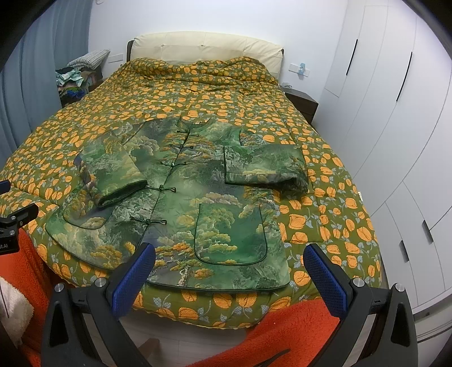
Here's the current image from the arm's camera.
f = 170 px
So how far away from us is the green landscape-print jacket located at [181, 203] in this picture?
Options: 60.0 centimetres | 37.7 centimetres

37.7 centimetres

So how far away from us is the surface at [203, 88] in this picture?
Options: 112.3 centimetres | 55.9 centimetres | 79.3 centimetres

112.3 centimetres

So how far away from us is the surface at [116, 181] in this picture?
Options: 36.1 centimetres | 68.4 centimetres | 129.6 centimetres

36.1 centimetres

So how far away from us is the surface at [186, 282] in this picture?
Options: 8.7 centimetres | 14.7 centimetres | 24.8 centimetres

24.8 centimetres

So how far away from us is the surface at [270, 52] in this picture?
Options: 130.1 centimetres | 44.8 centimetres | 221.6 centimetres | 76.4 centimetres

130.1 centimetres

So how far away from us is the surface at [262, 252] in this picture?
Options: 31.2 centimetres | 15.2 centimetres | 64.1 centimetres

31.2 centimetres

